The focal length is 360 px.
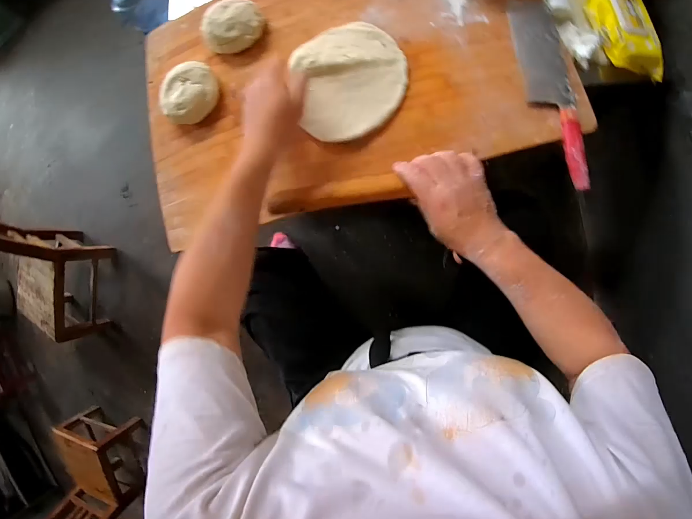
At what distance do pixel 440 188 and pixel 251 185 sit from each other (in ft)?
0.65

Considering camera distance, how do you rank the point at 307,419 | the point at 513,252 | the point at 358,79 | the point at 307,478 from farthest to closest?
1. the point at 358,79
2. the point at 513,252
3. the point at 307,419
4. the point at 307,478

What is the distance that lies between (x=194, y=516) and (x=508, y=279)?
0.35m

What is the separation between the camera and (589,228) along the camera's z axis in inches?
33.07

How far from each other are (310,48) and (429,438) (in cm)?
47.6

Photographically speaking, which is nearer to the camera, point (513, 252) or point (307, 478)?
point (307, 478)

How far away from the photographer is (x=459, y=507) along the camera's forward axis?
0.581 ft

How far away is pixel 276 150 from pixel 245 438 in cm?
28.5

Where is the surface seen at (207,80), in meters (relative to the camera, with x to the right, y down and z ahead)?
(-0.209, -0.258, 0.445)

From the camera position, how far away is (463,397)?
10.95 inches

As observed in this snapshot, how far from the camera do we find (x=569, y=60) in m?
0.39

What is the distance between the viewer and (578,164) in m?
0.38

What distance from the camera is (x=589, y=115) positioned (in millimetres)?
390

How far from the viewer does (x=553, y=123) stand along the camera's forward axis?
15.90 inches

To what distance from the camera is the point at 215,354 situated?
301 millimetres

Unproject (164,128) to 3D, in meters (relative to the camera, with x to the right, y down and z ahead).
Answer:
(-0.293, -0.201, 0.483)

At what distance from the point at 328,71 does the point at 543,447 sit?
1.563ft

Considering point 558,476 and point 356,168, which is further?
point 356,168

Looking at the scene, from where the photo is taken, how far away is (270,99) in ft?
1.16

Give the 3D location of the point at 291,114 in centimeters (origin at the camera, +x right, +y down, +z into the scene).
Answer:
(-6.1, -15.7, 36.3)

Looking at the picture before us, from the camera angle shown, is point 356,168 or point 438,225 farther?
point 356,168

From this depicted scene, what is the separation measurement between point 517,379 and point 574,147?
0.32m

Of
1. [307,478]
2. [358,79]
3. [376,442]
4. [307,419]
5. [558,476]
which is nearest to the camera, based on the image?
[558,476]
